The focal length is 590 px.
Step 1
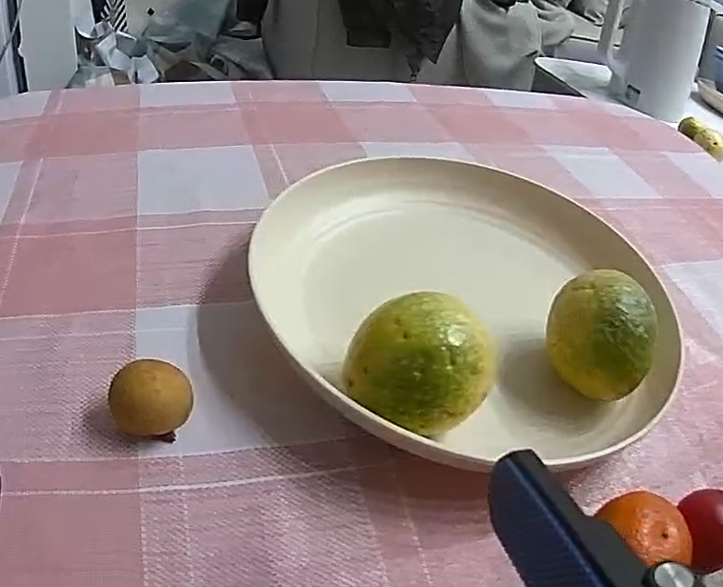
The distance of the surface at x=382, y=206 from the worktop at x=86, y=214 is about 6 in.
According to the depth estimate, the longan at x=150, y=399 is 7 in from the camera.
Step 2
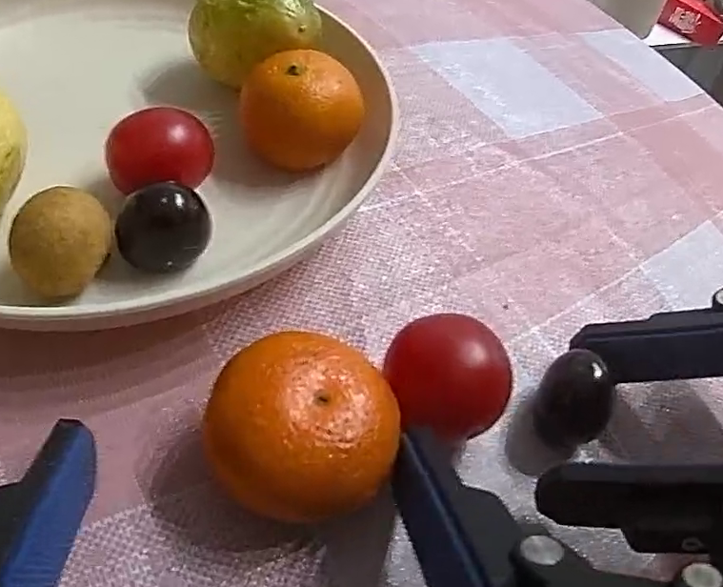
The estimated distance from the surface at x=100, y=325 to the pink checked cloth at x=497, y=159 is 6 in.
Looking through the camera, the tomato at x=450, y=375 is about 5 in away.
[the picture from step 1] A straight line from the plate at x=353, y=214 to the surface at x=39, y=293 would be 6 in long.
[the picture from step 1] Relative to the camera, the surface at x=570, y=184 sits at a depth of 15 in.
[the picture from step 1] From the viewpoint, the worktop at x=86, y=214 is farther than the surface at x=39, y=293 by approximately 2 in.
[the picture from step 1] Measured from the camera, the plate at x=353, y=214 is 12 in away.
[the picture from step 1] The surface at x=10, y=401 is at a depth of 7 in.
